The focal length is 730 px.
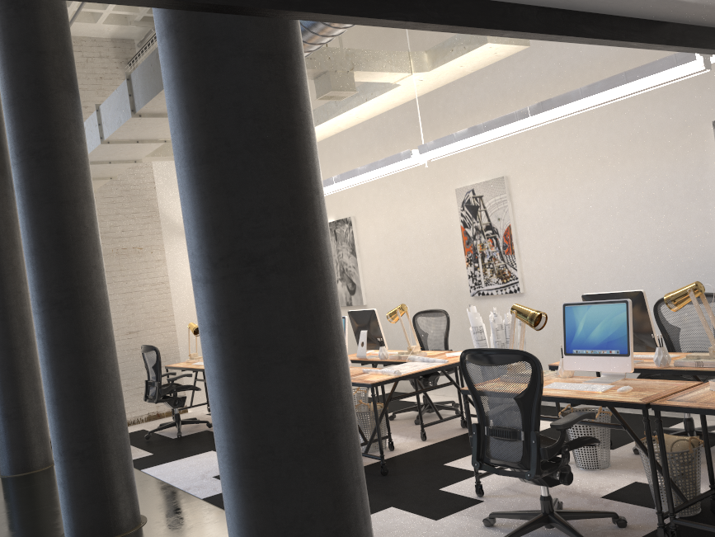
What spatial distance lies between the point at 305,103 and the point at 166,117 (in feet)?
10.9

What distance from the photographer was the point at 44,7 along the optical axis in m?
5.09

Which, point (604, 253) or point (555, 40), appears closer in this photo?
point (555, 40)

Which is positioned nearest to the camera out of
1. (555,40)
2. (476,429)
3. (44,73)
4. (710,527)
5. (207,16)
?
(555,40)

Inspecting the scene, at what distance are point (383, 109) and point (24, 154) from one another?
3.34 meters

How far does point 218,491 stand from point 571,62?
480cm

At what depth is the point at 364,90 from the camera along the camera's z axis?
6.65m

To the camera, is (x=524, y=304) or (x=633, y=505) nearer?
(x=633, y=505)

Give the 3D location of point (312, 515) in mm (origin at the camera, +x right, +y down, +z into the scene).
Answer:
(-153, 836, 2459)

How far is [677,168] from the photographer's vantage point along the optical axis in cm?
590

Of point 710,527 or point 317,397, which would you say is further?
point 710,527

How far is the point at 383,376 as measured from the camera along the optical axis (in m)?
5.86

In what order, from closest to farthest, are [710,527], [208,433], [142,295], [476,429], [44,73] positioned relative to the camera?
[710,527]
[476,429]
[44,73]
[208,433]
[142,295]

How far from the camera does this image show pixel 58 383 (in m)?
5.01

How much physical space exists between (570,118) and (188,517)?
4.70 metres

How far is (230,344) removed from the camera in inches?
97.6

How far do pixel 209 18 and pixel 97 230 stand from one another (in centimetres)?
319

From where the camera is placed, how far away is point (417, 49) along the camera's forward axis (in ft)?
27.2

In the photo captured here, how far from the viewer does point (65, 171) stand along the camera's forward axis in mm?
5074

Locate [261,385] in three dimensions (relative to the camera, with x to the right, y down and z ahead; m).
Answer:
(-0.33, 0.39, 2.45)

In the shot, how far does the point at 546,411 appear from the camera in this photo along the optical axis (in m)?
7.05

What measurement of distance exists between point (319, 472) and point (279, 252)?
76 centimetres

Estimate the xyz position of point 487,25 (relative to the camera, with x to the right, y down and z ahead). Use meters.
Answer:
(0.36, -0.68, 2.05)
